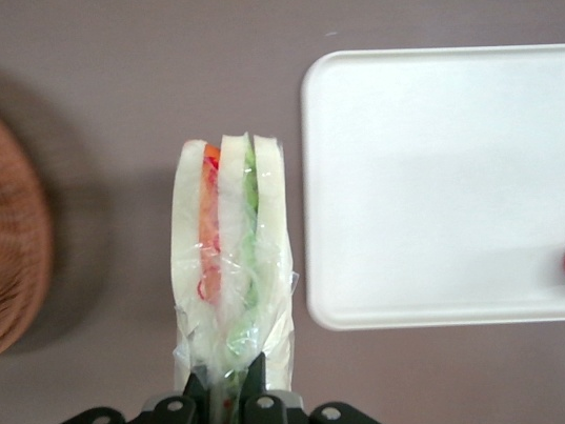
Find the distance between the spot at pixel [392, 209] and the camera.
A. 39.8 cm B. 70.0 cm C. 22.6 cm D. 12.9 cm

A

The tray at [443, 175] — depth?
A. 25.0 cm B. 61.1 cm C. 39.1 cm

C

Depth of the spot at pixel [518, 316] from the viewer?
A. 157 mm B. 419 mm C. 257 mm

B

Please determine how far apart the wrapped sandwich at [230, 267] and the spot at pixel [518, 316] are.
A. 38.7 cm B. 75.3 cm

A

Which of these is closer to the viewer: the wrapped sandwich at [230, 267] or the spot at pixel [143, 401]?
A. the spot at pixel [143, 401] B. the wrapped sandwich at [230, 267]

B

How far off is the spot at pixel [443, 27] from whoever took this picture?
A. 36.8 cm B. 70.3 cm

A

